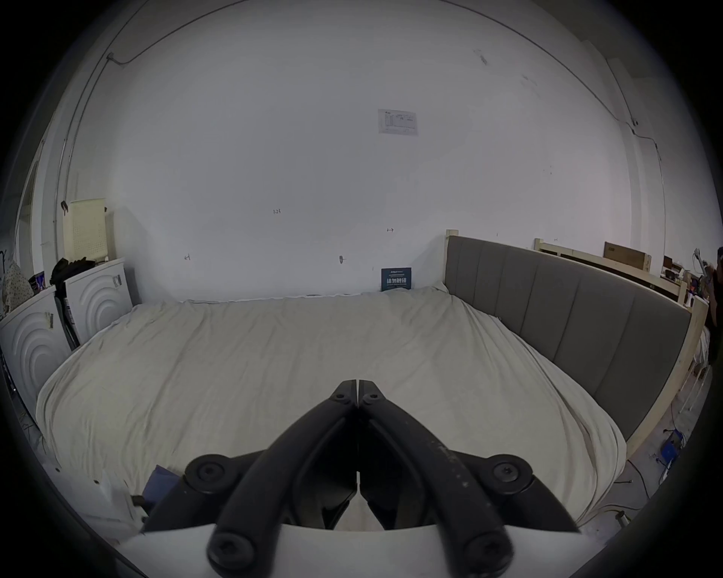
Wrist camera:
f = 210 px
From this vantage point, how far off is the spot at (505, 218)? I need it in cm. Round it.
It's 117 centimetres away.
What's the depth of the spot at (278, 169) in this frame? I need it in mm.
Roughly 970 millimetres.
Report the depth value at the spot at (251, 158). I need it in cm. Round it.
It's about 93 centimetres away.
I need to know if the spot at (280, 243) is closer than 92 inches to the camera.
Yep.
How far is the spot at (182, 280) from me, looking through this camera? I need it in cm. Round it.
I'd say 107 centimetres.
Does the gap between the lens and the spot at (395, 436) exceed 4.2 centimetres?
Yep.
